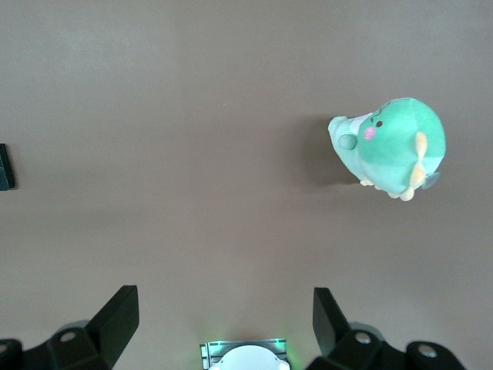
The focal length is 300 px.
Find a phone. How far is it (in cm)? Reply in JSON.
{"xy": [5, 166], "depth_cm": 52.3}
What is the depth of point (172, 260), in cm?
60.3
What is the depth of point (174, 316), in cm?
64.9
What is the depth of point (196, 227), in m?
0.580
